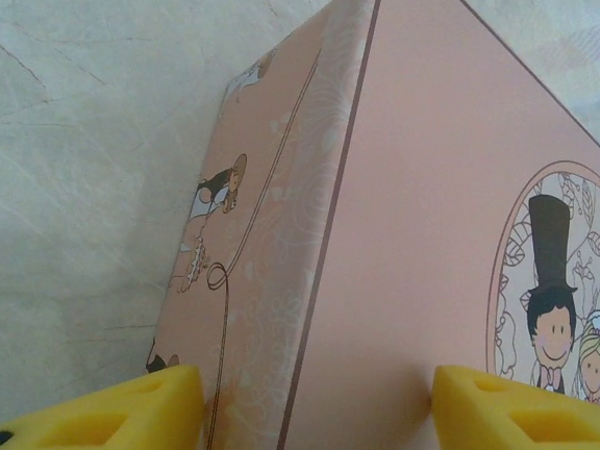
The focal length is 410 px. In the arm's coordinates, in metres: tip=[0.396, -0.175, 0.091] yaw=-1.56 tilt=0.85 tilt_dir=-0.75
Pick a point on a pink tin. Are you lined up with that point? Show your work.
Pink tin: at (423, 242)
Going straight down, the gripper lands at: (317, 387)
Error right in the image ≈ 0.022 m
Error up in the image ≈ 0.034 m
Image right, in the arm's axes = (cos(yaw), sin(yaw)) = (cos(-1.56), sin(-1.56)) = (0.011, -1.000)
Image up, in the arm's axes = (-sin(yaw), cos(yaw)) = (1.000, 0.011)
Move = error right × image right + error up × image up = 0.022 × (0.011, -1.000) + 0.034 × (1.000, 0.011) = (0.034, -0.022) m
Target = tip + move = (0.396, -0.175) + (0.034, -0.022) = (0.430, -0.197) m
Distance to move = √(0.034² + (-0.022)²) = 0.040 m
Lined up (within 0.02 m)? 0.040 ≥ 0.02, so no
